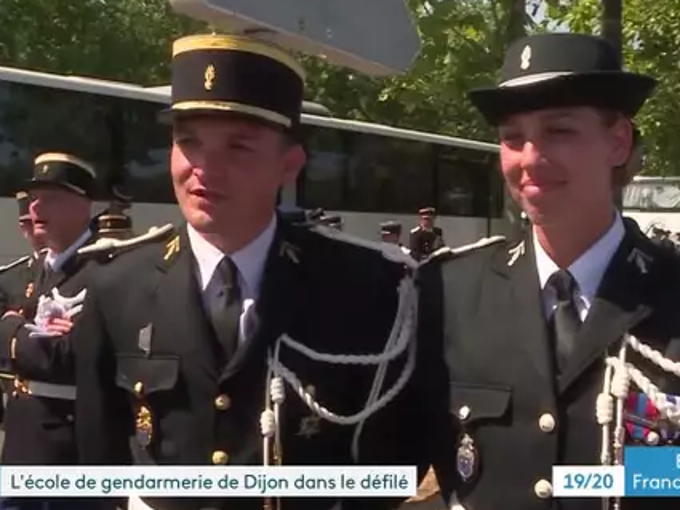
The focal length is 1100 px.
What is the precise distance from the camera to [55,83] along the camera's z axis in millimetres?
12377

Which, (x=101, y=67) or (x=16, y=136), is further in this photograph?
(x=101, y=67)

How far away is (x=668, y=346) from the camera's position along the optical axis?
89.9 inches

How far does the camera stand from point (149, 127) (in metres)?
13.6

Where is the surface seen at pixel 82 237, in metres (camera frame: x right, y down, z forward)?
(-1.02, -0.07, 4.34)

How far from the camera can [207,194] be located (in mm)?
2321

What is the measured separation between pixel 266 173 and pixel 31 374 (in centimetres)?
200

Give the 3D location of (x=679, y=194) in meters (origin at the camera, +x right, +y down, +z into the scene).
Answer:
(8.64, -1.55, 27.92)

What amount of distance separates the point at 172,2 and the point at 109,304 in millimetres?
852

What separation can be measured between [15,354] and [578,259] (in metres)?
2.44

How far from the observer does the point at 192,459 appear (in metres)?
2.44

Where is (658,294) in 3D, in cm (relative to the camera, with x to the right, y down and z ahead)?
(67, 8, 231)

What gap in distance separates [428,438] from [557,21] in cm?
499

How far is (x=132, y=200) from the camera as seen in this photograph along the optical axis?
43.5ft

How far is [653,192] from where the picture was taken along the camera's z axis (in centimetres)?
2834

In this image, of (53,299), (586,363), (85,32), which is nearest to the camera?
(586,363)

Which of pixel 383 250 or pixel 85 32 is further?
pixel 85 32

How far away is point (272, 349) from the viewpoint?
246cm

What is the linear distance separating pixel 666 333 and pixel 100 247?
1410 millimetres

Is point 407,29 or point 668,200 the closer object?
point 407,29

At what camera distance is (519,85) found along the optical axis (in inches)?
88.8

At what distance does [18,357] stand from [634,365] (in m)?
2.51

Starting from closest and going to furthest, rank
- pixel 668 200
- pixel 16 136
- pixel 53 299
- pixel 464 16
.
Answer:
pixel 53 299
pixel 464 16
pixel 16 136
pixel 668 200
